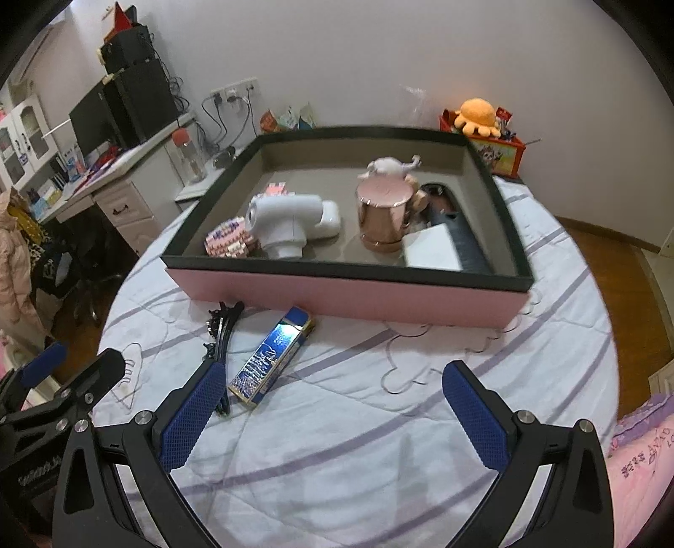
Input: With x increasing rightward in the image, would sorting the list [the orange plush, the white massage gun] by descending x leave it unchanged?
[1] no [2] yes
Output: [2]
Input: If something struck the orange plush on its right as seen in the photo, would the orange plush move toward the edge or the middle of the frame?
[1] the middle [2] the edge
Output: [1]
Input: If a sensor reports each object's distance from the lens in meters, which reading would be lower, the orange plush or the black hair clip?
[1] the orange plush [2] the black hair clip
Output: [2]
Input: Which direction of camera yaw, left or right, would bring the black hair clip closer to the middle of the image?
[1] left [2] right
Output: [1]
